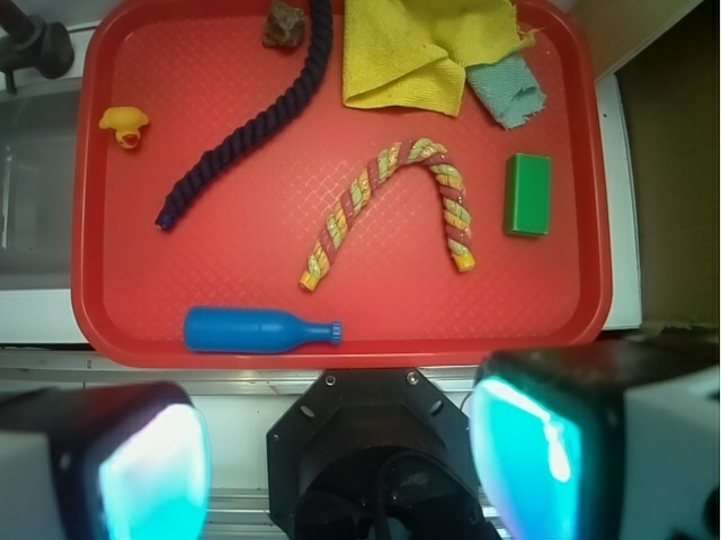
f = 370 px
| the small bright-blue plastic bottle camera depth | 24.7 cm. |
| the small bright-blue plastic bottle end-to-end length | 10.6 cm. |
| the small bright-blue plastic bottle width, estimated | 3.0 cm. |
